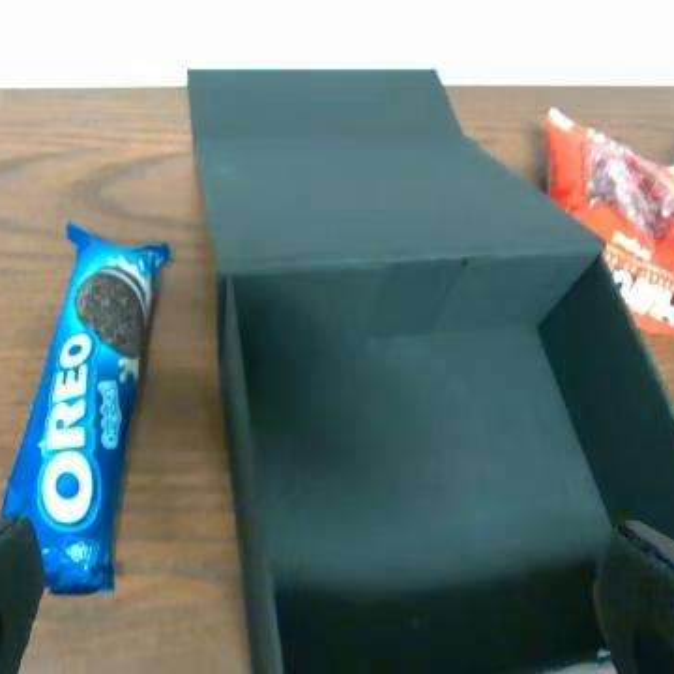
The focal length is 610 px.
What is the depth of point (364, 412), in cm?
33.4
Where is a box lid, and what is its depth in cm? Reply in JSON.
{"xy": [351, 180], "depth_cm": 36.5}
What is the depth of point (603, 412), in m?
0.321
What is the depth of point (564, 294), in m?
0.343
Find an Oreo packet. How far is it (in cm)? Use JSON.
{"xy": [68, 476], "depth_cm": 26.2}
